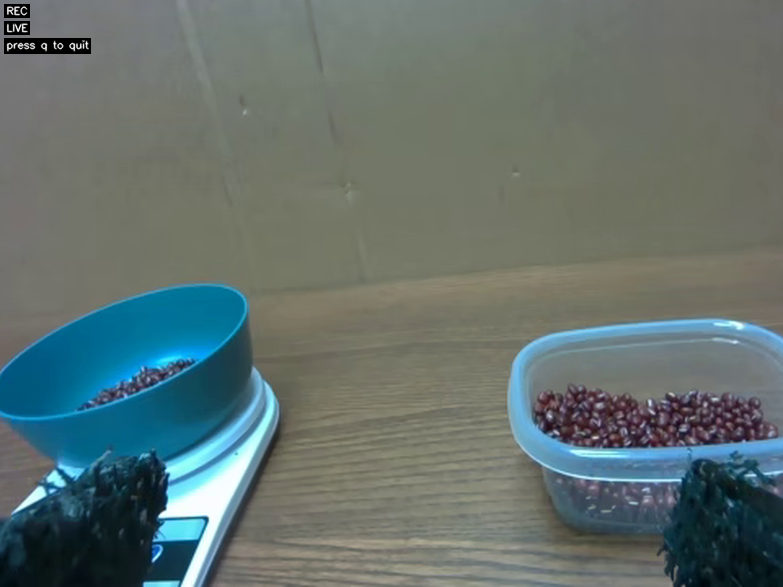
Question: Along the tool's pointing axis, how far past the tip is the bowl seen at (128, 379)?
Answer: That'd be 29.0cm.

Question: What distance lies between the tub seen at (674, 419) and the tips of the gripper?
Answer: The fingertips are 27.8cm from the tub seen at (674, 419).

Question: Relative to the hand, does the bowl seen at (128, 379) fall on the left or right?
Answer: Looks like left.

